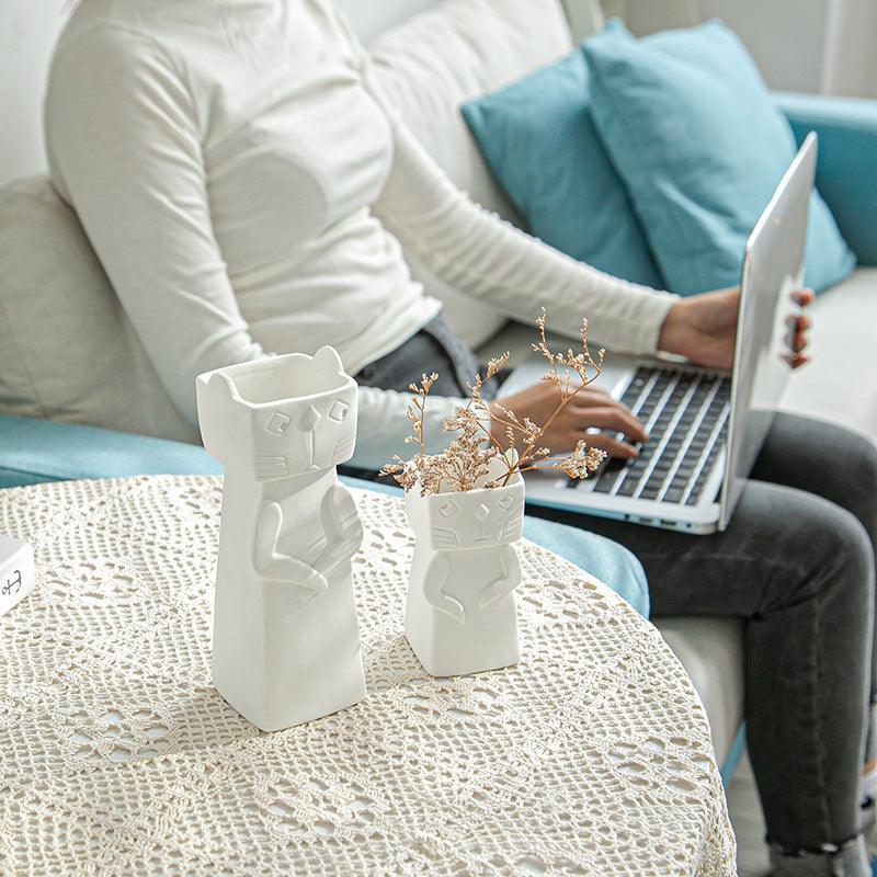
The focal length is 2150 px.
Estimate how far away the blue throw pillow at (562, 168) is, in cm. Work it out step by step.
Opposite edges: (571, 52), (655, 288)
Actual span ≈ 35.2 cm
Span in pixels = √((655 − 571)² + (288 − 52)²) = 251 px
Distance = focal length × actual span / span in pixels = 2150 × 35.2 / 251 = 301.5 cm
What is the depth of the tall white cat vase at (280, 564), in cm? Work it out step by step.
Opposite edges: (276, 356), (297, 725)
Actual span ≈ 30.4 cm
Span in pixels = √((297 − 276)² + (725 − 356)²) = 370 px
Distance = focal length × actual span / span in pixels = 2150 × 30.4 / 370 = 176.6 cm
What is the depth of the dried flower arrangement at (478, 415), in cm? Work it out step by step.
Opposite edges: (380, 470), (598, 470)
Actual span ≈ 18.3 cm
Span in pixels = 598 − 380 = 218 px
Distance = focal length × actual span / span in pixels = 2150 × 18.3 / 218 = 180.5 cm
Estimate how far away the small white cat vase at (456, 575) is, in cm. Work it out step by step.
Opposite edges: (463, 491), (462, 676)
Actual span ≈ 15.6 cm
Span in pixels = √((463 − 462)² + (676 − 491)²) = 185 px
Distance = focal length × actual span / span in pixels = 2150 × 15.6 / 185 = 181.3 cm
